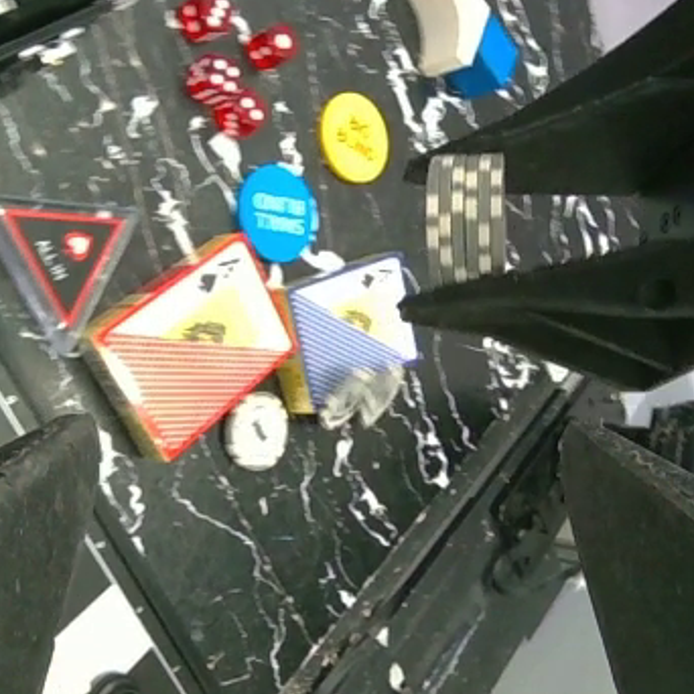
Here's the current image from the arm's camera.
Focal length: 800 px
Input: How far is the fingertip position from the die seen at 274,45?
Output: roughly 29.6 cm
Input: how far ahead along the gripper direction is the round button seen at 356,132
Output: roughly 29.9 cm
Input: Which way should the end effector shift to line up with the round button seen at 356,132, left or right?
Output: right
